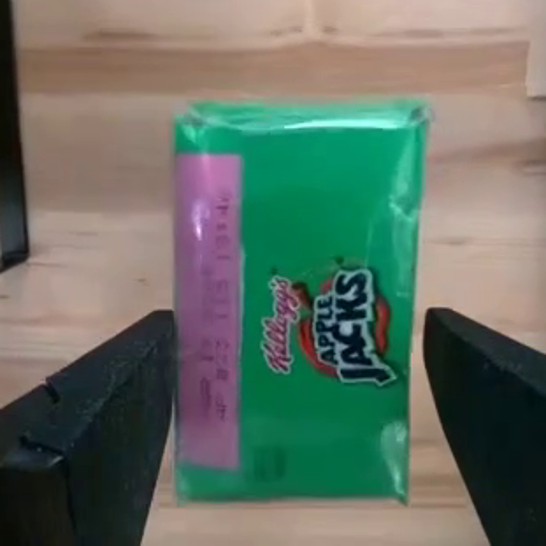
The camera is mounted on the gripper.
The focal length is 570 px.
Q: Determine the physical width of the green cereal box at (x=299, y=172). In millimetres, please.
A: 42 mm
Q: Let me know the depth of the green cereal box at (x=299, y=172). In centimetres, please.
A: 9.8 cm
